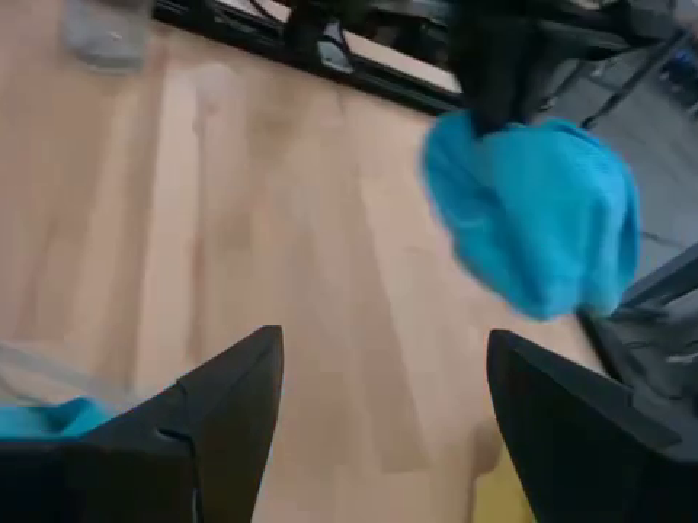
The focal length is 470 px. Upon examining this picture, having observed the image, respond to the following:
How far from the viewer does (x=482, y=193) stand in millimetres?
276

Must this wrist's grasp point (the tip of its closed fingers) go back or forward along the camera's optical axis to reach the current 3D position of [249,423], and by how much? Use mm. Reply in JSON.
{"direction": "back", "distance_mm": 31}

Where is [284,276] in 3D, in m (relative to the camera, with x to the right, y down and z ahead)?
(-0.061, 0.014, 0.446)

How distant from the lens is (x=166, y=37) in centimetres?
59.2

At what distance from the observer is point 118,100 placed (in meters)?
0.487

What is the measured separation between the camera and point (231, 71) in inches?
24.12

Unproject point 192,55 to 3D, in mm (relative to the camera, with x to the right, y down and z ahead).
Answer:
(-197, -259, 592)

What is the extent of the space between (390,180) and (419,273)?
0.150m

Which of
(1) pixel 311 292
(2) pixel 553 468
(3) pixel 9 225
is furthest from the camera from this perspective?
(1) pixel 311 292

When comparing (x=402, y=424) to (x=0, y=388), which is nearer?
(x=0, y=388)

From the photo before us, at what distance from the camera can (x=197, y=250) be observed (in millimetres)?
418

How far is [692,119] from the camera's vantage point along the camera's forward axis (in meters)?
4.717

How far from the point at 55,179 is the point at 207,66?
274 mm

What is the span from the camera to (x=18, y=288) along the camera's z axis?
32.9 cm

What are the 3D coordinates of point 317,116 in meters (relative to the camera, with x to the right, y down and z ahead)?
(-0.042, -0.195, 0.638)

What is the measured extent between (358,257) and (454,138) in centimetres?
23.1

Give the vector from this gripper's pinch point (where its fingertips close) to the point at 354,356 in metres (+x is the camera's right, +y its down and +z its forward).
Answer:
(-0.006, 0.067, 0.319)

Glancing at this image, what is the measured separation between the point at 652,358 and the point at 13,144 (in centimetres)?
271.0

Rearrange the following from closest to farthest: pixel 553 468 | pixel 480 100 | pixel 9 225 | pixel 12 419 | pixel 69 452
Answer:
pixel 69 452
pixel 553 468
pixel 12 419
pixel 480 100
pixel 9 225

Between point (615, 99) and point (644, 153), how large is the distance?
1.842 ft

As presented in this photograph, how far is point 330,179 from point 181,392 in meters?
0.512

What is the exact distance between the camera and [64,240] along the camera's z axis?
0.367m

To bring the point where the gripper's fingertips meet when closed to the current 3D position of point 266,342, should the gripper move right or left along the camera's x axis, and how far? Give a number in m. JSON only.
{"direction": "left", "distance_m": 0.026}

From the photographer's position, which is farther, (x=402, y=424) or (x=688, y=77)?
(x=688, y=77)

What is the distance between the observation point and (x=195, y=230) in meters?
0.431

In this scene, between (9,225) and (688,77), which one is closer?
(9,225)

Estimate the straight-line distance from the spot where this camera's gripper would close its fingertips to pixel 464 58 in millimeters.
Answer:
222
